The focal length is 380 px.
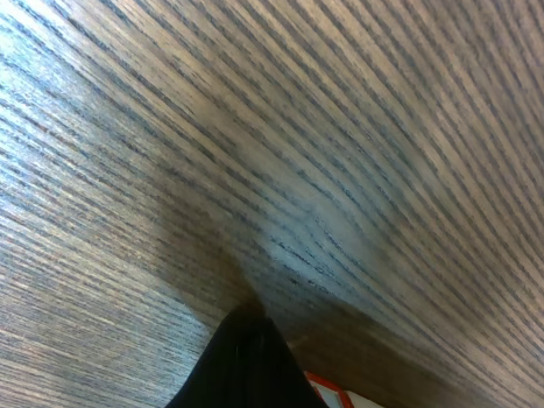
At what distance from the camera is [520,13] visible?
7.2 centimetres

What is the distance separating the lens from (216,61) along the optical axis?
0.06 meters

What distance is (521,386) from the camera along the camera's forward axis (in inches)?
5.58

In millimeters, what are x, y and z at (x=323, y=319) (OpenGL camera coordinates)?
(13, -31, -101)

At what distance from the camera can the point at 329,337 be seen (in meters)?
0.10

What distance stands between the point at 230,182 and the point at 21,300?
53mm

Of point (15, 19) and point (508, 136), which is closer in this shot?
point (15, 19)

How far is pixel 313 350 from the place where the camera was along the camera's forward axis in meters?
0.11

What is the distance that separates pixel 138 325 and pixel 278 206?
45 mm

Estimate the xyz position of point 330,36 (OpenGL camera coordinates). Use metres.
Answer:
(0.010, 0.029, -0.066)

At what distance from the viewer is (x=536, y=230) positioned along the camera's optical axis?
10.2cm

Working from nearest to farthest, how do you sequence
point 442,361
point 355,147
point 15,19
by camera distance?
point 15,19
point 355,147
point 442,361

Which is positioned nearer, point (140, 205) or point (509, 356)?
point (140, 205)

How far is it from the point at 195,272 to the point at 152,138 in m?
0.03

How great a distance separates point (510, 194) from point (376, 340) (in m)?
0.05

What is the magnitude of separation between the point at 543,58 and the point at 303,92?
50 mm

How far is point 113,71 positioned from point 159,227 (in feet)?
0.10

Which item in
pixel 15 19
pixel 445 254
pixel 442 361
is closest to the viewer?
pixel 15 19

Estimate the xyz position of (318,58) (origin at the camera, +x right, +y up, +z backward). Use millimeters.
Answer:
(8, 26, -68)

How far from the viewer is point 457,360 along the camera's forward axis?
124 mm

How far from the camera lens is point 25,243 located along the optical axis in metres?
0.07

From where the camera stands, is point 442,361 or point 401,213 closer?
point 401,213

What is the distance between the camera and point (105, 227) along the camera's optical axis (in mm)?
75
